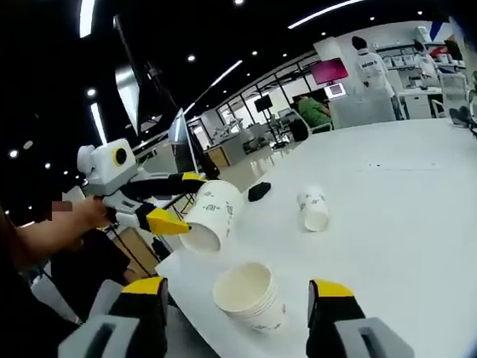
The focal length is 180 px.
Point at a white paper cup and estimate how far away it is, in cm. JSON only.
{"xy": [217, 207], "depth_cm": 21.4}
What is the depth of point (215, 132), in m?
5.26
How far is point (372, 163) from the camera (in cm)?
45.2
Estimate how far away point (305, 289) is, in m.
0.24
